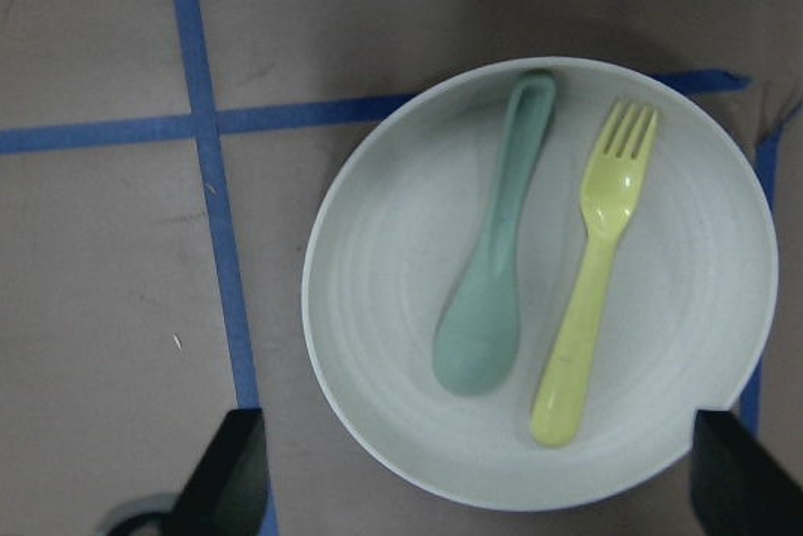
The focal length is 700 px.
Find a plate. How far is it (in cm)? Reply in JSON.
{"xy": [687, 319], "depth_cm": 30.5}
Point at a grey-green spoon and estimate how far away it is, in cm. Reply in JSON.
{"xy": [477, 336], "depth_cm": 29.8}
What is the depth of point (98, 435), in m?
0.305
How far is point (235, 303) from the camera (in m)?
0.295
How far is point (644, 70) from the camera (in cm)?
28.3
